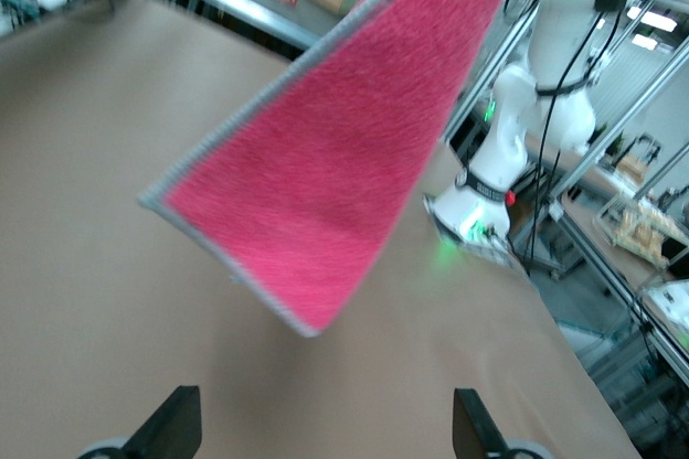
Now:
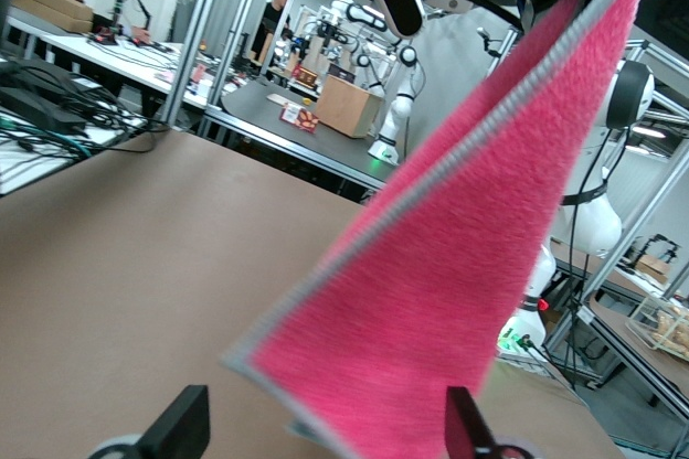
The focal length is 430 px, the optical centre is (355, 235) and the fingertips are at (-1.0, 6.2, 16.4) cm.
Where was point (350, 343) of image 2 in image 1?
[261, 192]
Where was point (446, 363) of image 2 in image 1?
[350, 218]
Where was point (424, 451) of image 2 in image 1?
[329, 294]
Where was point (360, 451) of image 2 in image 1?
[270, 289]
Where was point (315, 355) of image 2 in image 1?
[228, 202]
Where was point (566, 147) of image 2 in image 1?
[469, 14]
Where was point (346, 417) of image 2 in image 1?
[257, 259]
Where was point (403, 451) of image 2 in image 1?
[309, 292]
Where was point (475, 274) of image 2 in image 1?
[378, 136]
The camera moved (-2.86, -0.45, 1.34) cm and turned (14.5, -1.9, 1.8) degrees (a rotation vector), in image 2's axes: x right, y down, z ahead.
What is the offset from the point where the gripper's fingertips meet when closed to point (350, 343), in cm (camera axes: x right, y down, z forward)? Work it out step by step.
Match in image 1: (261, 192)
Lens distortion: small
Corrected for the turn = (261, 192) rotated by (-14.5, 1.9, -1.8) degrees = (276, 304)
Disparity in x = 276 - 350 = -74 px
Pixels from centre = 276 - 355 = -79 px
Depth = (focal length · move right - pixels from centre · move ahead) / disparity = (430 · (-2.86) - (-79) · 1.34) / (-74) = (-1229.8 - (-105.86)) / (-74) = -1123.94 / (-74) = 15.2 cm
Right of the camera = (x - centre x) · depth / focal length = (350 - 355) · 15.2 / 430 = -0.2 cm
Down from the camera = (y - centre y) · depth / focal length = (343 - 235) · 15.2 / 430 = 3.8 cm
Offset = (right, down, depth) - fingertips = (-0.2, 3.8, 15.2) - (-1.0, 6.2, 16.4) = (0.8, -2.4, -1.2) cm
Would closing now pinch that exact spot? no
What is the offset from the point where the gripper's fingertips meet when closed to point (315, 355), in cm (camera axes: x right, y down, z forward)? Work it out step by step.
Match in image 1: (228, 202)
Lens distortion: small
Corrected for the turn = (228, 202) rotated by (-14.5, 1.9, -1.8) degrees = (243, 315)
Disparity in x = 243 - 315 = -72 px
Pixels from centre = 243 - 355 = -112 px
Depth = (focal length · move right - pixels from centre · move ahead) / disparity = (430 · (-2.86) - (-112) · 1.34) / (-72) = (-1229.8 - (-150.08)) / (-72) = -1079.72 / (-72) = 15.0 cm
Right of the camera = (x - centre x) · depth / focal length = (315 - 355) · 15.0 / 430 = -1.4 cm
Down from the camera = (y - centre y) · depth / focal length = (355 - 235) · 15.0 / 430 = 4.2 cm
Offset = (right, down, depth) - fingertips = (-1.4, 4.2, 15.0) - (-1.0, 6.2, 16.4) = (-0.4, -2.0, -1.4) cm
Would closing now pinch that exact spot? no
